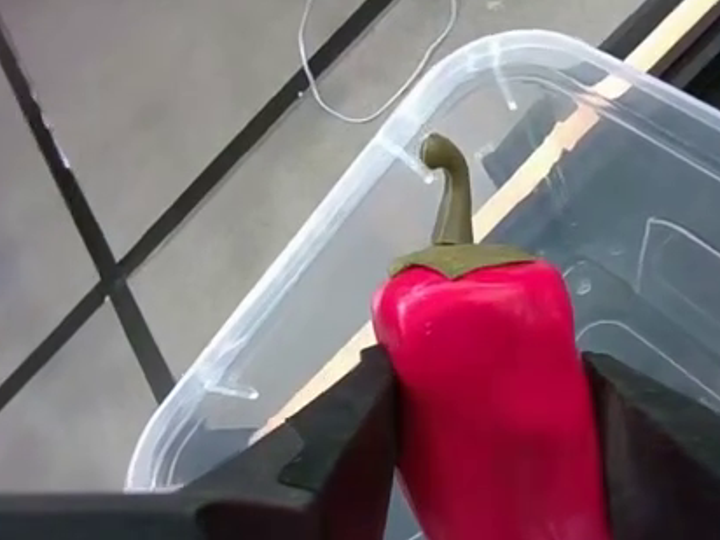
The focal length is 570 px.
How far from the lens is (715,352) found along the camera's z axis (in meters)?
0.22

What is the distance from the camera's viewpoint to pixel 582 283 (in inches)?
10.45

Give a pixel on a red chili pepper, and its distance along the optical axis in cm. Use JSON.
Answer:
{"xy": [477, 392], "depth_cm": 8.8}

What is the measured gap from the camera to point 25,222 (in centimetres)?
207.9

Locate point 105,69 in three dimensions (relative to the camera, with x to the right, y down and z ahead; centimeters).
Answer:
(-86.0, -69.0, 208.1)

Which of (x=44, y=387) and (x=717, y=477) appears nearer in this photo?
(x=717, y=477)

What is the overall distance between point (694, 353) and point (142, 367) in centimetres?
160.9

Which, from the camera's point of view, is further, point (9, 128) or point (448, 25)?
point (9, 128)

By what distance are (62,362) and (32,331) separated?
0.610ft

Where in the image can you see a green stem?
(448,193)

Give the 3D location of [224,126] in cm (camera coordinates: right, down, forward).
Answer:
(-38.4, -41.5, 171.5)

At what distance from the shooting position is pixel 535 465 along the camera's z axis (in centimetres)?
8.7

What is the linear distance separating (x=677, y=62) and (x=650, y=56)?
0.01 meters

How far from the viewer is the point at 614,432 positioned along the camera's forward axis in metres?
0.08

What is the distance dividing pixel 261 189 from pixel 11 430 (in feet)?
3.57

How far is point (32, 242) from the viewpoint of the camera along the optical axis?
2030mm

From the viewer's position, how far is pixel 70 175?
2024 millimetres

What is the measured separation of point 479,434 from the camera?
8.8 centimetres
